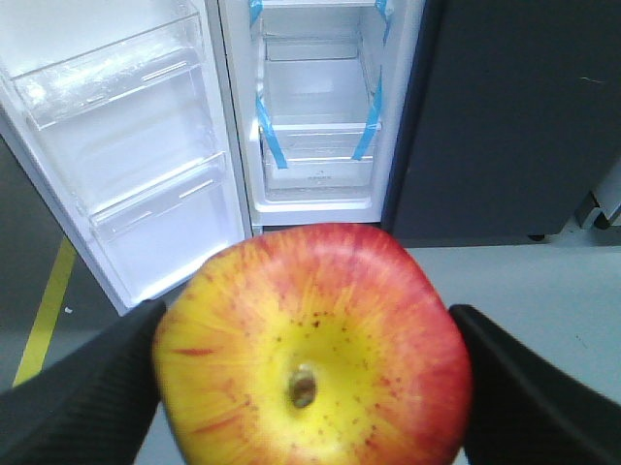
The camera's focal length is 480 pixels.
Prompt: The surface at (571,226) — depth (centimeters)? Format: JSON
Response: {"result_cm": 140.8}

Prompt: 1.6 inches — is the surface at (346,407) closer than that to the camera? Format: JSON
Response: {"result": false}

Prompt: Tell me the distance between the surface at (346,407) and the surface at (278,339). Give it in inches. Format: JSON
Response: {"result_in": 0.7}

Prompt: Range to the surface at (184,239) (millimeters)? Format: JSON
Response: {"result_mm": 1125}

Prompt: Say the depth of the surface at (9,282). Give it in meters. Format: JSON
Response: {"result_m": 1.290}

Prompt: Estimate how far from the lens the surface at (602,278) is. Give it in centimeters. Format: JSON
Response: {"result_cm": 129.5}

